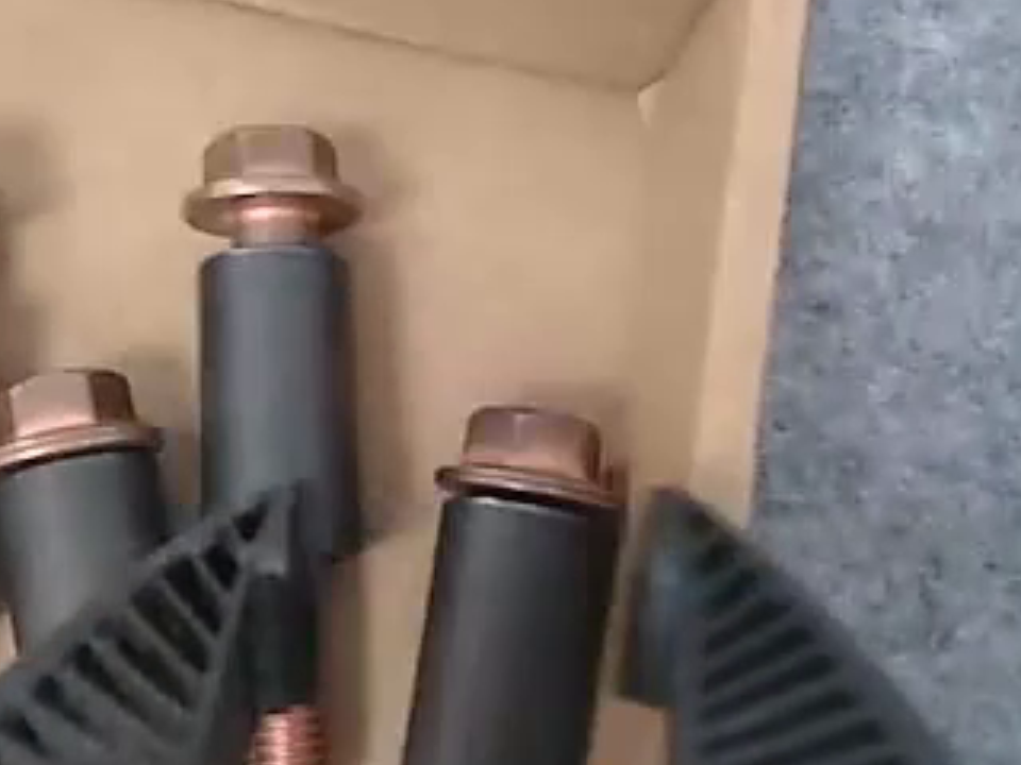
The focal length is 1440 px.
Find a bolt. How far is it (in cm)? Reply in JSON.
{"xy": [275, 189], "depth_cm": 18.7}
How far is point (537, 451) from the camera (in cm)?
17.4
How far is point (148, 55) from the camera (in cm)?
21.4
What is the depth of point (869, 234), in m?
0.22
